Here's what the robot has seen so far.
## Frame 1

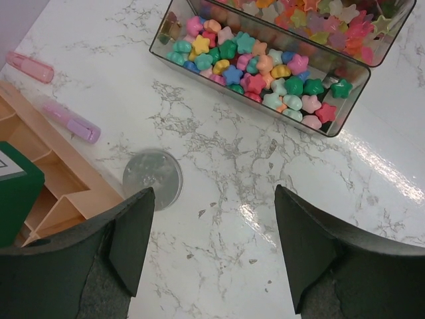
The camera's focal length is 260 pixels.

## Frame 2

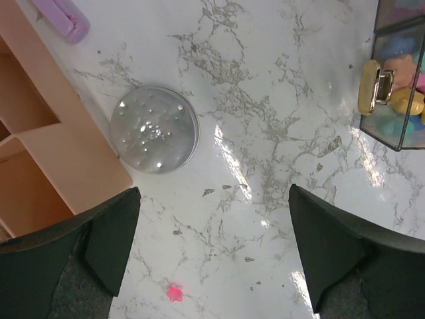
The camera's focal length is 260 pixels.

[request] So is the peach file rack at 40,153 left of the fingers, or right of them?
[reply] left
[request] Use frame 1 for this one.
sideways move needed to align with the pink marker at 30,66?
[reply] left: 28.1 centimetres
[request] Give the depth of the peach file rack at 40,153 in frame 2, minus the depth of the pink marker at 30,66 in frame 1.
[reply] -20.5 centimetres
